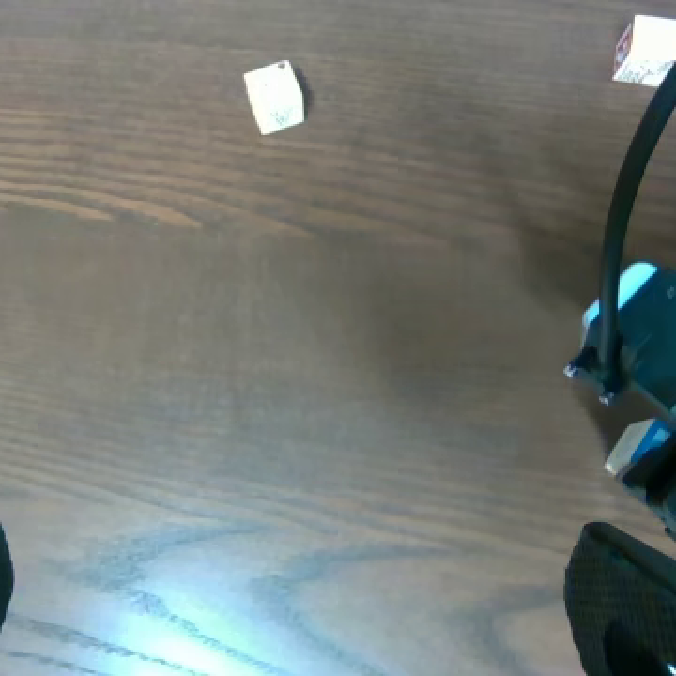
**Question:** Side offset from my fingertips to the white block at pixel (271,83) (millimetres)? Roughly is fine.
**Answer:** Looks like 8 millimetres to the left.

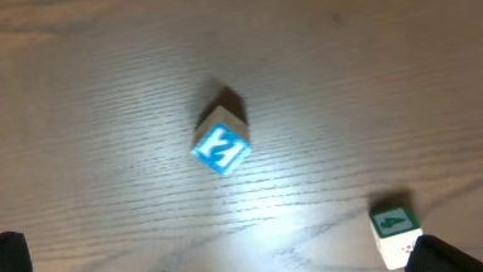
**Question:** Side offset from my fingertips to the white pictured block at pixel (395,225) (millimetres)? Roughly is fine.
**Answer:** Looks like 134 millimetres to the right.

